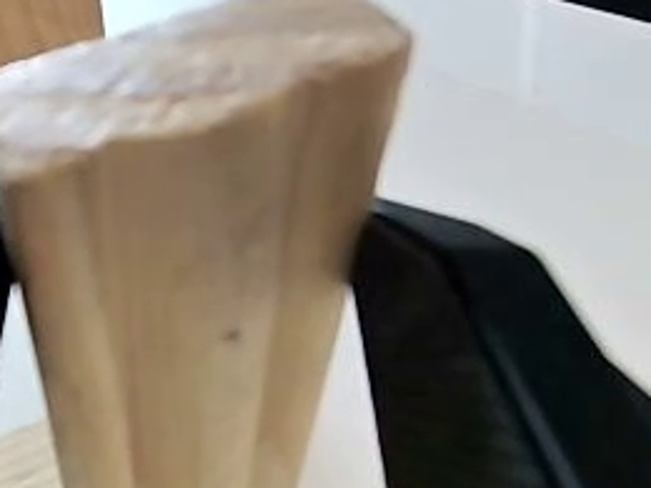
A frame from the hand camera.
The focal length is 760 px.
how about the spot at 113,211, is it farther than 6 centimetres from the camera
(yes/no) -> Yes.
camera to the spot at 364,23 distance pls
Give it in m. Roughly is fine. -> ~0.08 metres.
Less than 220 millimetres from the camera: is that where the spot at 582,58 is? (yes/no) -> No.
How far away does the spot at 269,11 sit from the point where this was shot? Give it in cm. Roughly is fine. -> ~9 centimetres.
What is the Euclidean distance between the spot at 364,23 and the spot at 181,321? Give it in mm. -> ~41 millimetres.
